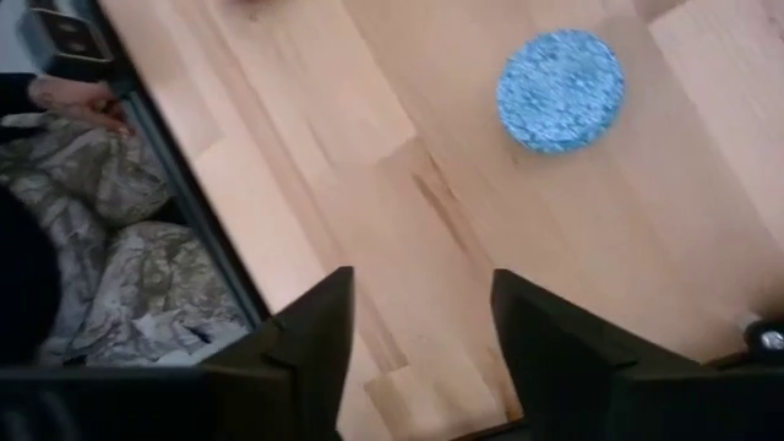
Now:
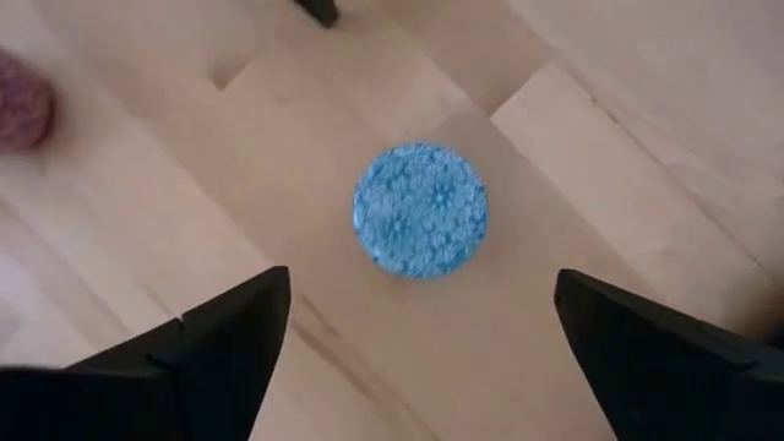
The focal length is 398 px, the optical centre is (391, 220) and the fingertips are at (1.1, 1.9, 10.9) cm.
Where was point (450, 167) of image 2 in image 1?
[596, 57]
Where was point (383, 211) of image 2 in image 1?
[525, 87]
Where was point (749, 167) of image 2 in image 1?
out of view
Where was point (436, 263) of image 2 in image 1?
[560, 140]
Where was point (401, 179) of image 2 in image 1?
[548, 61]
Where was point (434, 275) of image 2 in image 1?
[555, 150]
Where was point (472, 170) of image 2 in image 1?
[616, 64]
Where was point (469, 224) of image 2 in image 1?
[600, 111]
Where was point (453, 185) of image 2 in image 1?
[595, 74]
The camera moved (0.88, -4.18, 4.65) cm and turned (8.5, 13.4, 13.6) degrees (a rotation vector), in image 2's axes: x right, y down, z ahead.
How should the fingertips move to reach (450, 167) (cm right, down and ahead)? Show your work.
In image 1: (596, 57)
Lens distortion: small
Without the rotation = (596, 57) rotated by (-8.5, -13.4, -13.6) degrees = (452, 104)
Disparity in y = 104 - 167 = -63 px
Pixels from centre = 104 - 220 = -116 px
Depth = (focal length * move down - pixels from centre * move ahead) / disparity = (398 * (-4.18) - (-116) * 4.65) / (-63) = (-1663.64 - (-539.4)) / (-63) = -1124.24 / (-63) = 17.8 cm
Right of the camera = (x - centre x) * depth / focal length = (450 - 391) * 17.8 / 398 = 2.6 cm
Down from the camera = (y - centre y) * depth / focal length = (167 - 220) * 17.8 / 398 = -2.4 cm
From the fingertips = (right, down, depth) - fingertips = (2.6, -2.4, 17.8) - (1.1, 1.9, 10.9) = (1.5, -4.3, 6.9) cm
Between the fingers? no
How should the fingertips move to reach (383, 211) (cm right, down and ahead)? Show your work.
In image 1: (525, 87)
Lens distortion: small
Without the rotation = (525, 87) rotated by (-8.5, -13.4, -13.6) degrees = (400, 139)
Disparity in y = 139 - 211 = -72 px
Pixels from centre = 139 - 220 = -81 px
Depth = (focal length * move down - pixels from centre * move ahead) / disparity = (398 * (-4.18) - (-81) * 4.65) / (-72) = (-1663.64 - (-376.65)) / (-72) = -1286.99 / (-72) = 17.9 cm
Right of the camera = (x - centre x) * depth / focal length = (383 - 391) * 17.9 / 398 = -0.4 cm
Down from the camera = (y - centre y) * depth / focal length = (211 - 220) * 17.9 / 398 = -0.4 cm
From the fingertips = (right, down, depth) - fingertips = (-0.4, -0.4, 17.9) - (1.1, 1.9, 10.9) = (-1.5, -2.3, 7.0) cm
Between the fingers? no
